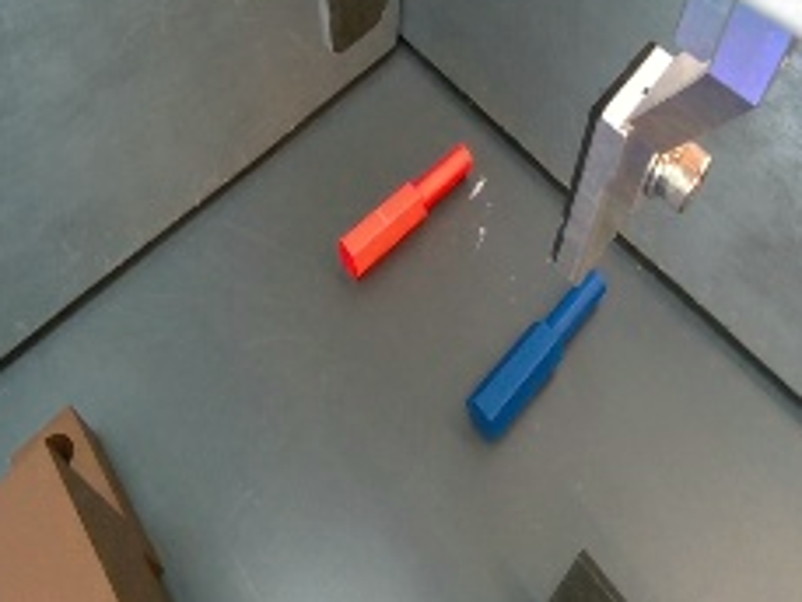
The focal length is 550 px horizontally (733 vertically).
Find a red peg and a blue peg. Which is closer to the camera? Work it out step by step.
Red peg: pixel (411, 215), depth ≈ 34.3 cm
Blue peg: pixel (534, 355), depth ≈ 29.4 cm
Comparison: 29.4 < 34.3
Closer: blue peg
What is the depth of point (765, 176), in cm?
30.4
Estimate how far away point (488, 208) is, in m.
0.367
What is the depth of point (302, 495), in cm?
27.9
